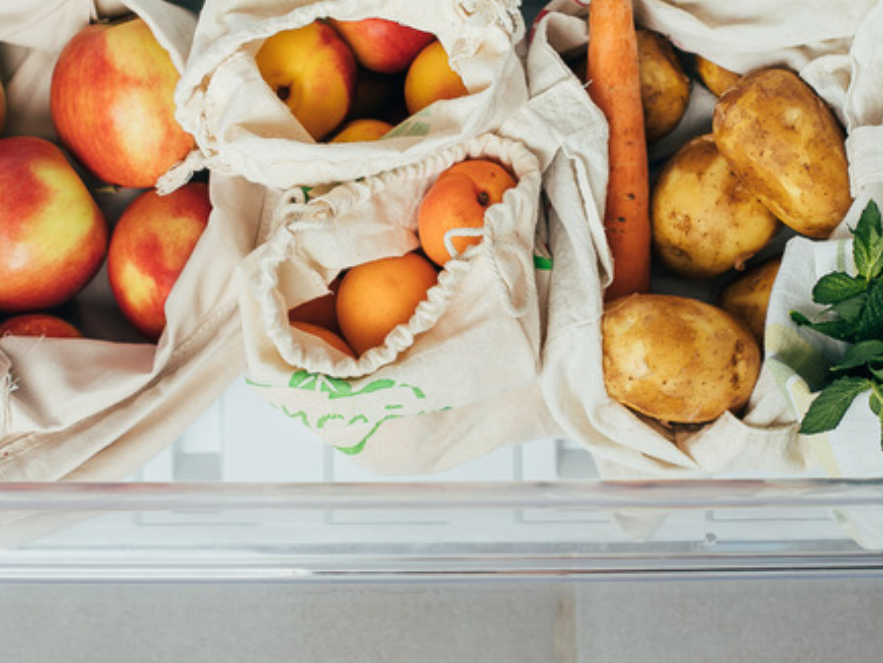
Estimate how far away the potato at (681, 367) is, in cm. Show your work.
Edges: (602, 359), (761, 359)
True size ≈ 10.3 cm
Apparent size = 761 - 602 = 159 px
Focal length ≈ 1060 px
Distance = focal length * true size / apparent size = 1060 * 10.3 / 159 = 68.7 cm
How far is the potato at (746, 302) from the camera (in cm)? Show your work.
Edges: (778, 257), (758, 346)
True size ≈ 6.3 cm
Apparent size = sqrt((778 - 758)^2 + (346 - 257)^2) = 91 px
Distance = focal length * true size / apparent size = 1060 * 6.3 / 91 = 73.4 cm
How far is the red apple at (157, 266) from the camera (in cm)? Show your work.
Edges: (202, 181), (138, 332)
True size ≈ 11.7 cm
Apparent size = sqrt((202 - 138)^2 + (332 - 181)^2) = 164 px
Distance = focal length * true size / apparent size = 1060 * 11.7 / 164 = 75.6 cm
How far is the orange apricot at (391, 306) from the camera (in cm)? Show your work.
Edges: (340, 335), (428, 259)
True size ≈ 7.9 cm
Apparent size = sqrt((428 - 340)^2 + (335 - 259)^2) = 116 px
Distance = focal length * true size / apparent size = 1060 * 7.9 / 116 = 72.2 cm
